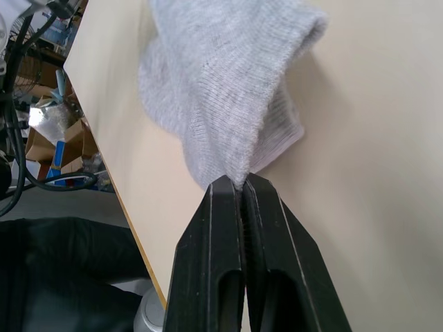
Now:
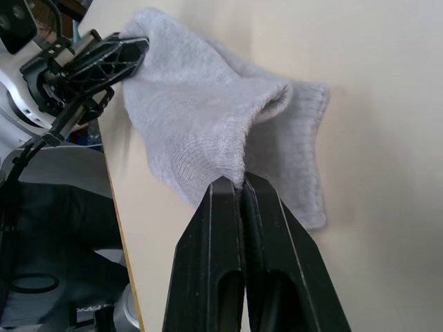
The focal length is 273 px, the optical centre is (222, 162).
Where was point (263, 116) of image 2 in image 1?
moved
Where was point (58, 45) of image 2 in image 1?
moved
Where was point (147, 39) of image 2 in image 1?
moved
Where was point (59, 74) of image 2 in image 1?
moved
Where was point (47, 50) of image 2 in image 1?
moved
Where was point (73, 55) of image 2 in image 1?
moved
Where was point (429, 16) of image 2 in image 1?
out of view
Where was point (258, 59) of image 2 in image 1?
hidden
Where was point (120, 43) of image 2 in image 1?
moved
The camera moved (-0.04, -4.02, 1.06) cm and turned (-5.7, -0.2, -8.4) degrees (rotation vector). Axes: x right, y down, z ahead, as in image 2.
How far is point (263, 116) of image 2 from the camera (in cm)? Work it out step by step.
In image 1: it moved, so can't triangulate
Estimated depth: about 12.1 cm
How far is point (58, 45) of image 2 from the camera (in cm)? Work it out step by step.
In image 1: it moved, so can't triangulate
Estimated depth: about 20.1 cm
